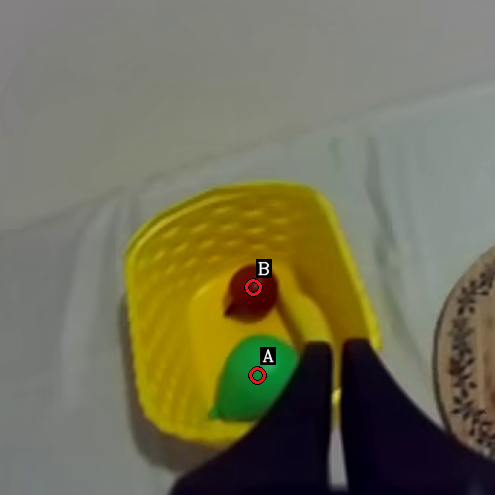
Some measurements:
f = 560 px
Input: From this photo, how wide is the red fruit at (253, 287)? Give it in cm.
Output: 5.1 centimeters, roughly.
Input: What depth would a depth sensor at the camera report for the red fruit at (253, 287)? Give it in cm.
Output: About 52.8 centimeters.
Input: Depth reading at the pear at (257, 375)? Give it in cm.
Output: Close to 44.8 centimeters.
